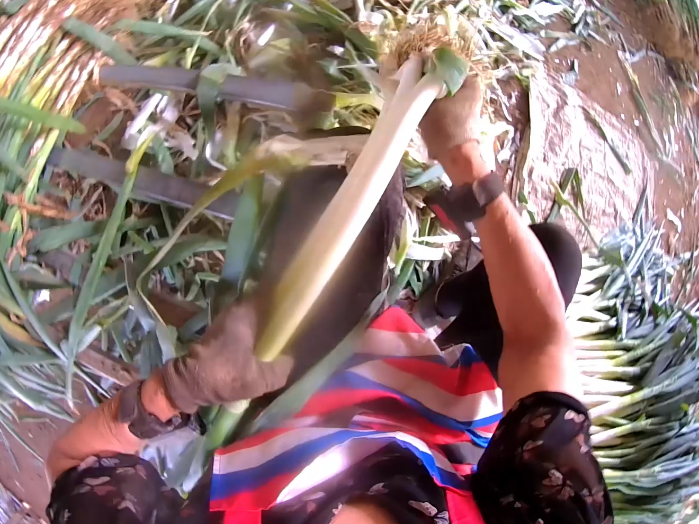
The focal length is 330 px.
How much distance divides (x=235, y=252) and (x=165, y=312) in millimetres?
137

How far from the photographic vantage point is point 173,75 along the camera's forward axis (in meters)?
0.396

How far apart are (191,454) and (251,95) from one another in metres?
0.489

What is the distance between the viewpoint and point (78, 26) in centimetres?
30.2

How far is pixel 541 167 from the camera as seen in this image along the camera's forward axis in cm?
83.9

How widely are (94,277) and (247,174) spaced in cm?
29.8

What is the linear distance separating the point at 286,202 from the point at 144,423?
1.005 feet

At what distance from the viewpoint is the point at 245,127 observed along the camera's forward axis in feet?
2.285

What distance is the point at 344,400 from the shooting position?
1.059 feet

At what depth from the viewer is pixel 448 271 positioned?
0.806 meters

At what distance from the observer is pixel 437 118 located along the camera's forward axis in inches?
11.34

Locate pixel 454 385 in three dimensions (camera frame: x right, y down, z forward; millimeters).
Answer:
(131, 151, 362)

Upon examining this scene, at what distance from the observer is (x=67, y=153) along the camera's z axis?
0.405 meters

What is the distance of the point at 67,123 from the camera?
1.223 feet

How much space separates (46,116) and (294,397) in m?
0.625

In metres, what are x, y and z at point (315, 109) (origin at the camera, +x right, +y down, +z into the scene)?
(-0.046, -0.217, 0.427)

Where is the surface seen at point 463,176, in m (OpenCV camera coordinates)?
(0.113, -0.082, 0.296)

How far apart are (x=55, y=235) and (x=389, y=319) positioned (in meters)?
0.566
